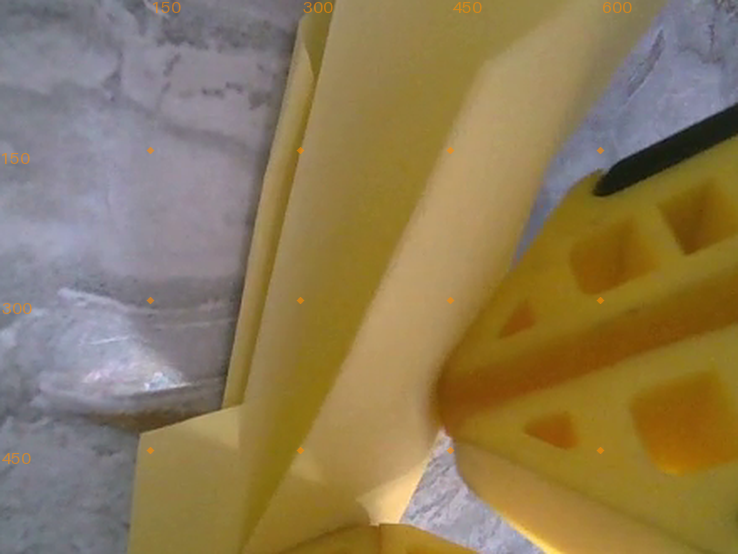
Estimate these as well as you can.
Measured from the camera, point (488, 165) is 68 mm away.
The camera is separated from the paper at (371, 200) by 66 mm.
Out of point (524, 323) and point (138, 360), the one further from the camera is point (524, 323).
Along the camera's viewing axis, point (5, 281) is 52 mm out.
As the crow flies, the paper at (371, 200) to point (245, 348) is 21 mm.
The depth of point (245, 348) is 72 mm.
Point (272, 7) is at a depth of 69 mm.
